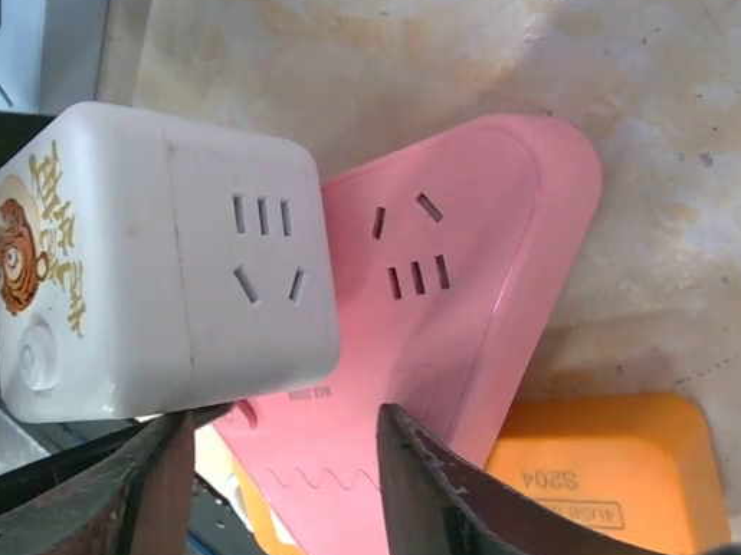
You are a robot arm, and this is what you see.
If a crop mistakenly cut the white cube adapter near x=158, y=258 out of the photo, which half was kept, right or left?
Right
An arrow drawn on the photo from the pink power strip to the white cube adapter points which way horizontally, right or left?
Left
